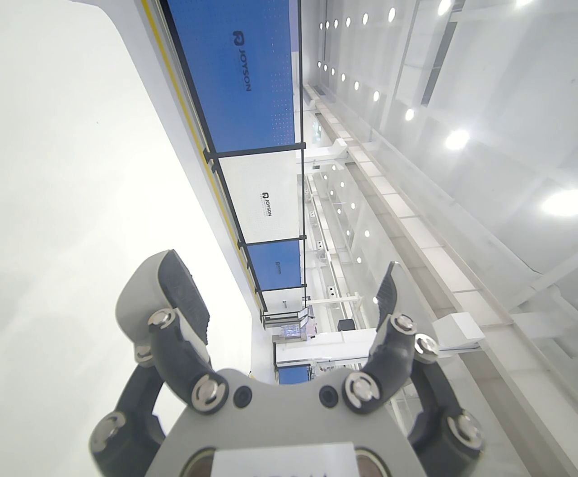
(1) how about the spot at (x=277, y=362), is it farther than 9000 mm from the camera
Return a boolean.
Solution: False
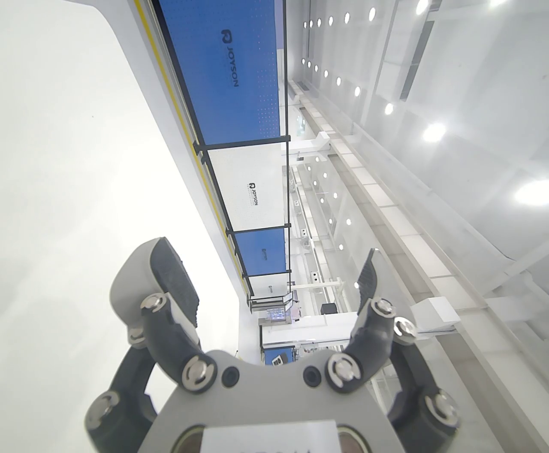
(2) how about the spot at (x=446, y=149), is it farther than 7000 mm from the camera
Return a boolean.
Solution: False
